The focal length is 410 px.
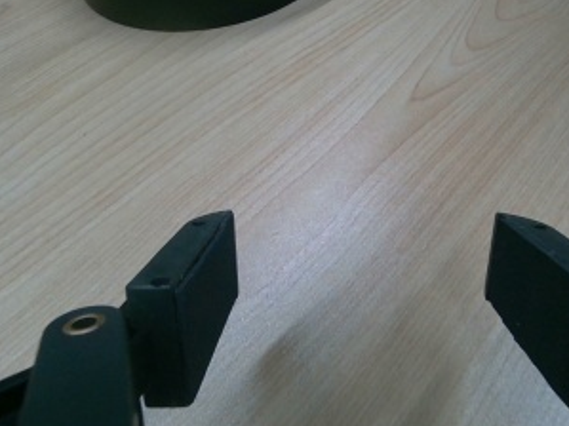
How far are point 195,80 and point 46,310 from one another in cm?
11.2

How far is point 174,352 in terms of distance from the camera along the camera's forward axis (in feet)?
0.230

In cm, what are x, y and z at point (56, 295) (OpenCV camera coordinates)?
(-7.2, 2.6, 13.8)

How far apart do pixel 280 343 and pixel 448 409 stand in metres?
0.049

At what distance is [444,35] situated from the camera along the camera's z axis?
0.193 m

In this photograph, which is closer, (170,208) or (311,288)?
(311,288)

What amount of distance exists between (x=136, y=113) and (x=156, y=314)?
136mm

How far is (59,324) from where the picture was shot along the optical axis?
0.221 ft

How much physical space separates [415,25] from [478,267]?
0.438ft

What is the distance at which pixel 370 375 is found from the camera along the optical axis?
0.111 metres

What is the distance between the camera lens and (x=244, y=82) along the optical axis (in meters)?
0.188

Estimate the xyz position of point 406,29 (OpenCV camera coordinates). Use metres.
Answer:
(0.060, -0.091, 0.199)

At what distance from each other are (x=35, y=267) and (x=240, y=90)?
104mm

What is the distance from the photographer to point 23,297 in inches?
5.46

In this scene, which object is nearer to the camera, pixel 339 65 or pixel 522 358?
pixel 522 358

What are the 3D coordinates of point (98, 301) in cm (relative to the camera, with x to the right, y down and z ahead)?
(-5.8, 2.8, 13.5)

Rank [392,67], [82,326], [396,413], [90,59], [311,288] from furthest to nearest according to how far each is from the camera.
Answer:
1. [90,59]
2. [392,67]
3. [311,288]
4. [396,413]
5. [82,326]

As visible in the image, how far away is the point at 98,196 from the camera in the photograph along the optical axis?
0.159 m

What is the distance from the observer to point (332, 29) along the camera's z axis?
0.672 ft

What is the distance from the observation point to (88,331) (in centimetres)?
6.5

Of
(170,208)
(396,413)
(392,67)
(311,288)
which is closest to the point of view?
(396,413)

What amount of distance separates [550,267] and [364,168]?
3.47 inches
